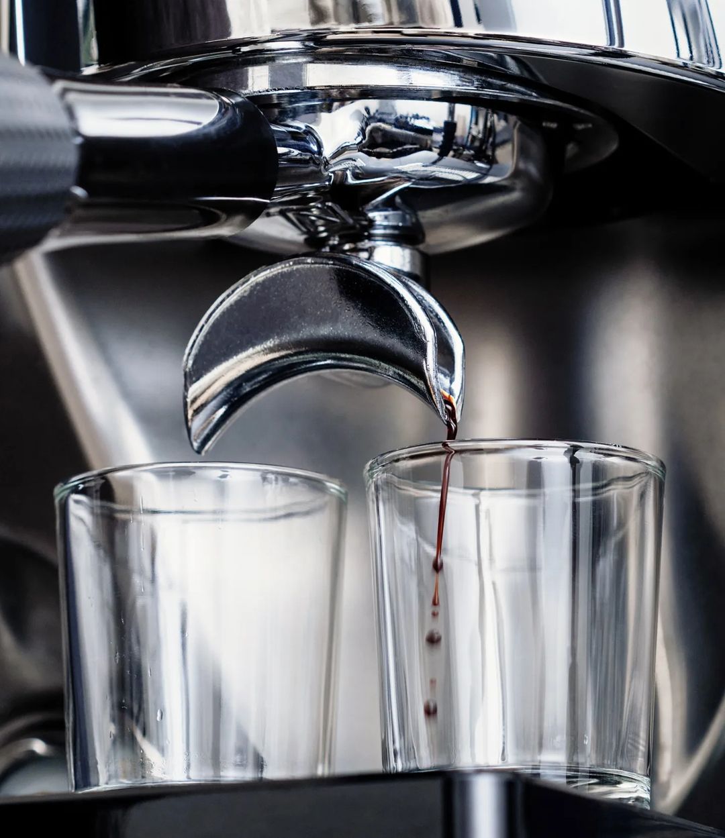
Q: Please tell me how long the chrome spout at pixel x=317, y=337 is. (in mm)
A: It's about 55 mm long.
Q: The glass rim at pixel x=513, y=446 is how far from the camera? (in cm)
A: Roughly 40.4 cm from the viewpoint.
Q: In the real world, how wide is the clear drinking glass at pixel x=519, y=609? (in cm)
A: Just about 5.5 cm.
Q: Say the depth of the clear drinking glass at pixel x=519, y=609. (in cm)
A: Roughly 39.9 cm.
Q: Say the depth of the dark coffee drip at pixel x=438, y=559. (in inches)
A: The camera is 16.0 in from the dark coffee drip at pixel x=438, y=559.
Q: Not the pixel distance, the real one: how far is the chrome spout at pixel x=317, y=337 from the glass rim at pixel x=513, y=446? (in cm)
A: Approximately 4.7 cm.
